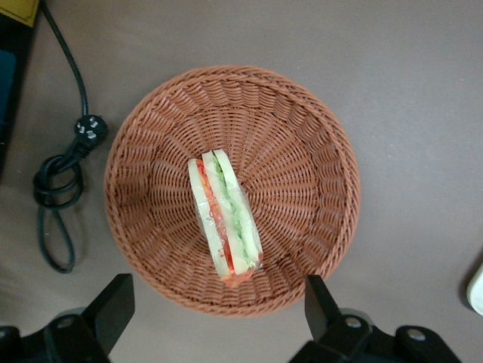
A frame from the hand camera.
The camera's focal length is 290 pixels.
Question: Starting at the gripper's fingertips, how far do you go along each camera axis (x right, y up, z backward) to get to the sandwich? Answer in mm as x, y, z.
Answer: -7, 17, -137

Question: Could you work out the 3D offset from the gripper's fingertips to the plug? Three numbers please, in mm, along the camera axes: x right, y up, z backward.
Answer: -173, 118, -190

